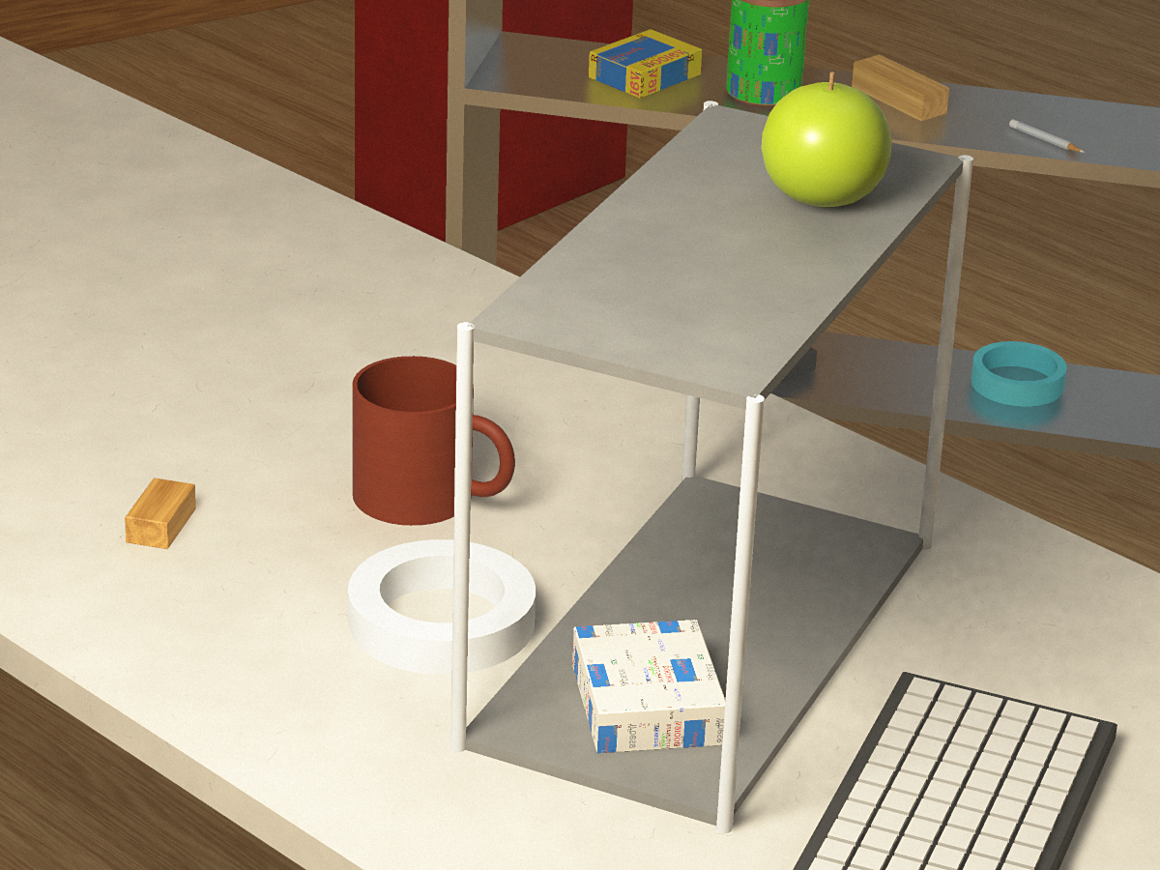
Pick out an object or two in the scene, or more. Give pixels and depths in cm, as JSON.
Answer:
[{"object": "block", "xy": [159, 513], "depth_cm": 192.5}]

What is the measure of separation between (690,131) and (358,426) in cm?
29.3

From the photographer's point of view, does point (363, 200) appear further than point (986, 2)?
No

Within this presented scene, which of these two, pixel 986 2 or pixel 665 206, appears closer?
pixel 665 206

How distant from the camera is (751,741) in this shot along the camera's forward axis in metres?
1.75

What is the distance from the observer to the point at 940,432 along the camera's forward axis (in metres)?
1.92

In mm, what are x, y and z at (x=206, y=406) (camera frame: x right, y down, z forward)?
(-256, -20, 2087)

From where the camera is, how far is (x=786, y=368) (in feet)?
5.23

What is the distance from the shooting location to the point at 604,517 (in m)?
1.98

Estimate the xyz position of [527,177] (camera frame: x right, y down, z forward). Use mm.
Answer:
(-70, -344, 4069)

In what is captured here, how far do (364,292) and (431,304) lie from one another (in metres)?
0.05

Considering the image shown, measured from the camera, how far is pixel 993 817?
5.517 feet

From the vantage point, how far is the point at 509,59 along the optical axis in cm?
303.3

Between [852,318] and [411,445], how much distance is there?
201.2cm

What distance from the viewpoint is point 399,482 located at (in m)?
1.95

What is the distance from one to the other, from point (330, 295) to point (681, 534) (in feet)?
1.37

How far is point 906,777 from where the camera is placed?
1.71 meters

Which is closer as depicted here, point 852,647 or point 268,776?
point 268,776
